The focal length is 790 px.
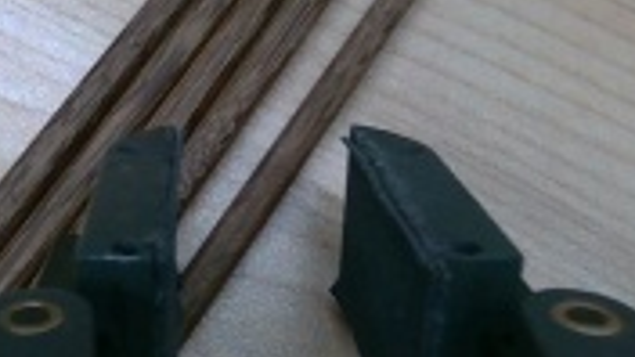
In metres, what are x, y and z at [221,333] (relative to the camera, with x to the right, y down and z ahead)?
(-0.014, 0.022, 0.112)

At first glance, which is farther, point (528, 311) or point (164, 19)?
point (164, 19)

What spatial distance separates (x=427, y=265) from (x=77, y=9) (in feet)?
0.260

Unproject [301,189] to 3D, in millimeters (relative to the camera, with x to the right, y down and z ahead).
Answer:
(-3, 2, 120)

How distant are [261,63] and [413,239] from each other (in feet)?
0.177

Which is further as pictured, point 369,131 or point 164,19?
point 164,19

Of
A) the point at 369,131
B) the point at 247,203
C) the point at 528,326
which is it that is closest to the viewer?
the point at 528,326

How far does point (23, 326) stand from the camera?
0.066 metres

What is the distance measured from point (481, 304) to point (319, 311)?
45 millimetres

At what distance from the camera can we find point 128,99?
116 millimetres

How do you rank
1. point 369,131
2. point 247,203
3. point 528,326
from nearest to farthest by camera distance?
1. point 528,326
2. point 369,131
3. point 247,203

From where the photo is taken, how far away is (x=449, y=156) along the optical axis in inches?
4.92

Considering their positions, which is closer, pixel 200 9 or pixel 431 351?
pixel 431 351

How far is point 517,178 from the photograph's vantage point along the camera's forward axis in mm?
126

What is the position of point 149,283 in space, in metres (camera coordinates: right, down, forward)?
(-0.015, 0.009, 0.070)

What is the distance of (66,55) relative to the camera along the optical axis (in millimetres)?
121

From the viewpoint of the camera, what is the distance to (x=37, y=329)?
64 millimetres

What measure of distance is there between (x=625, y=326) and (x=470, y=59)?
0.067 meters

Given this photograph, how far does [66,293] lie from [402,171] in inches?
1.49

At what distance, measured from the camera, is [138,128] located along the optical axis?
116 millimetres

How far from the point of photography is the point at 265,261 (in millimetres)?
116

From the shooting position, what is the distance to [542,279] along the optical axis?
0.398 feet

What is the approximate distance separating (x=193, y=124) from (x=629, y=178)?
0.220 ft
